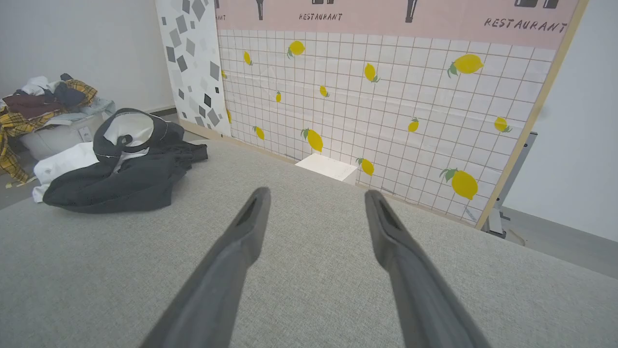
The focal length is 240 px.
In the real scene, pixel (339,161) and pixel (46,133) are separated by 137.6 centimeters, point to point.
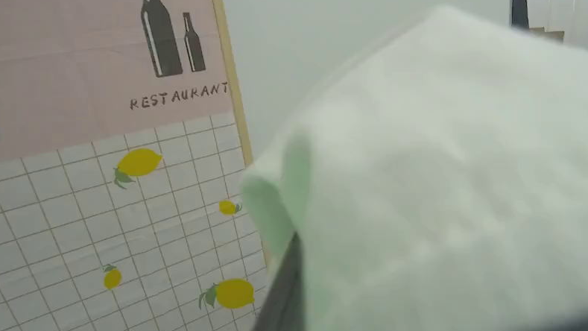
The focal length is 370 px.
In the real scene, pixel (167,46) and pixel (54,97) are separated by 19.2 centimeters, point to point.
